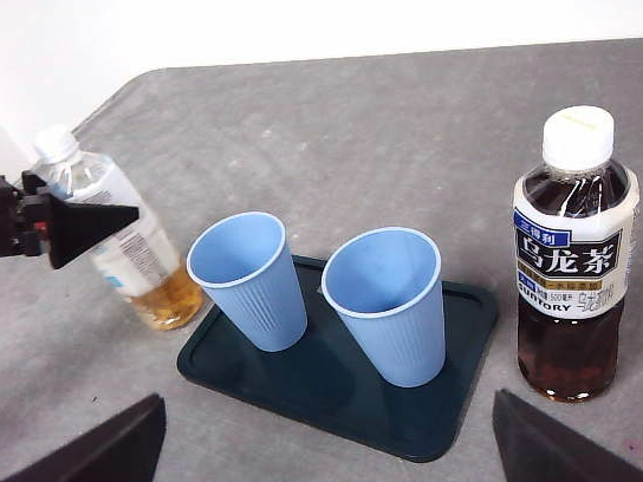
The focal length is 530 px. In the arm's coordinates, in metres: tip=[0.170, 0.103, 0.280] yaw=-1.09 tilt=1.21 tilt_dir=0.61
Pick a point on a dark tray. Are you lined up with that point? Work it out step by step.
Dark tray: at (320, 383)
Going straight down, the gripper lands: below the picture
Error right in the picture ≈ -0.089 m
Error up in the picture ≈ 0.197 m
Picture right, in the arm's axes = (cos(yaw), sin(yaw)) = (cos(-1.09), sin(-1.09)) = (0.462, -0.887)
Picture up, in the arm's axes = (-sin(yaw), cos(yaw)) = (0.887, 0.462)
Move = error right × picture right + error up × picture up = -0.089 × (0.462, -0.887) + 0.197 × (0.887, 0.462) = (0.134, 0.170) m
New position = tip + move = (0.170, 0.103) + (0.134, 0.170) = (0.304, 0.273) m
Length of the move = √(0.134² + 0.170²) = 0.216 m
Lined up (within 0.02 m)? 0.216 ≥ 0.02, so no
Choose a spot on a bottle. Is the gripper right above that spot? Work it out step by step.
Bottle: at (575, 203)
Going straight down, the gripper lands: below the picture
Error right in the picture ≈ 0.098 m
Error up in the picture ≈ 0.146 m
Picture right, in the arm's axes = (cos(yaw), sin(yaw)) = (cos(-1.09), sin(-1.09)) = (0.462, -0.887)
Picture up, in the arm's axes = (-sin(yaw), cos(yaw)) = (0.887, 0.462)
Move = error right × picture right + error up × picture up = 0.098 × (0.462, -0.887) + 0.146 × (0.887, 0.462) = (0.175, -0.019) m
New position = tip + move = (0.170, 0.103) + (0.175, -0.019) = (0.345, 0.084) m
Length of the move = √(0.175² + (-0.019)²) = 0.176 m
Lined up (within 0.02 m)? 0.176 ≥ 0.02, so no
